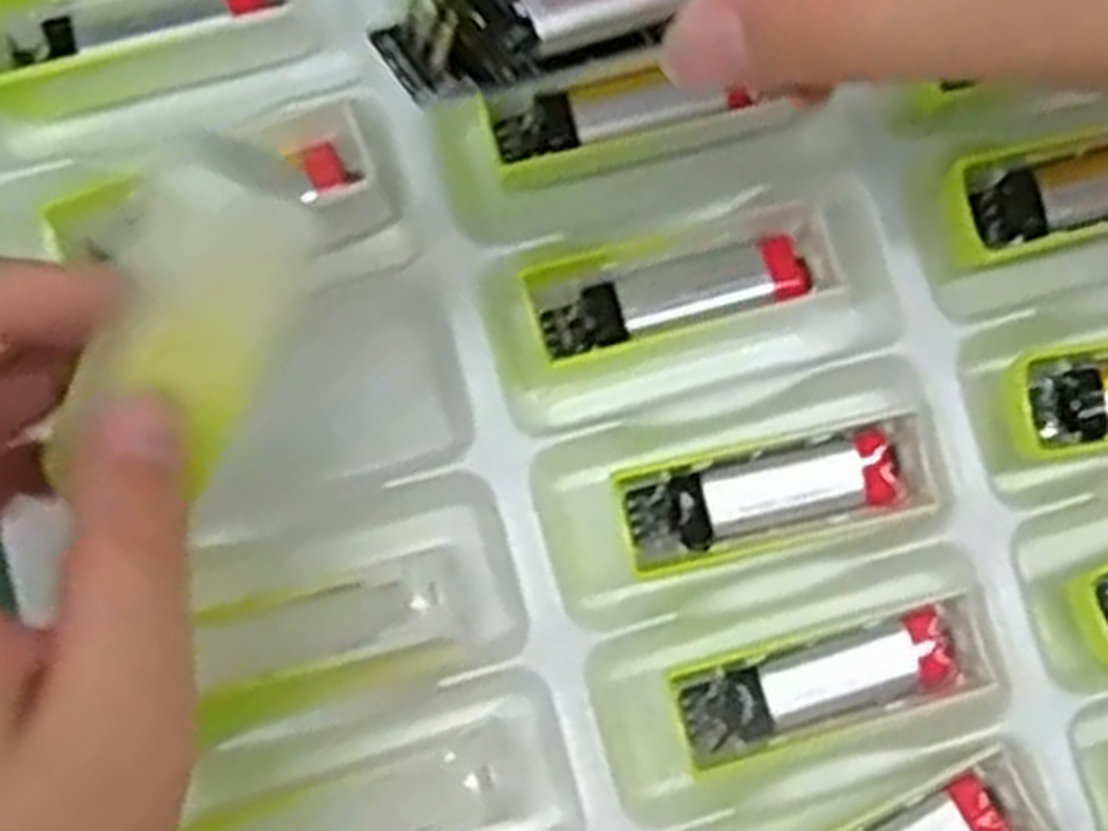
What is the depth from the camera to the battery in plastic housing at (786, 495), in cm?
35.3
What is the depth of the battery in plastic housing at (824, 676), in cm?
34.9
